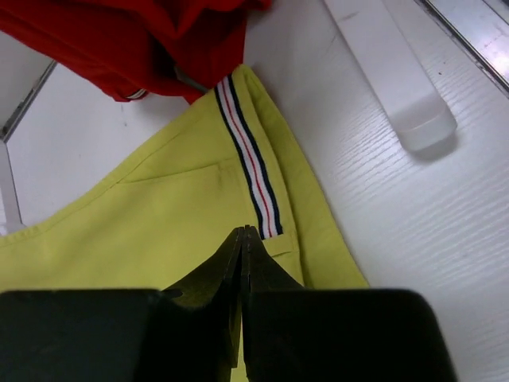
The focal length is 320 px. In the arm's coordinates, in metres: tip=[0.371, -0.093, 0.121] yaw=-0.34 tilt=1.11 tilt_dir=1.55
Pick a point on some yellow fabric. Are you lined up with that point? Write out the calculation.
Yellow fabric: pixel (165, 208)
Spot straight below the gripper: (316, 234)
Error right in the picture ≈ -0.154 m
Error up in the picture ≈ 0.027 m
Picture right, in the arm's axes = (cos(yaw), sin(yaw)) = (cos(-0.34), sin(-0.34)) = (0.943, -0.333)
Picture up, in the arm's axes = (-sin(yaw), cos(yaw)) = (0.333, 0.943)
Move = error right × picture right + error up × picture up = -0.154 × (0.943, -0.333) + 0.027 × (0.333, 0.943) = (-0.136, 0.077) m
New position = tip + move = (0.371, -0.093) + (-0.136, 0.077) = (0.235, -0.016) m
Length of the move = √((-0.136)² + 0.077²) = 0.156 m
Lined up (within 0.02 m)? 0.156 ≥ 0.02, so no
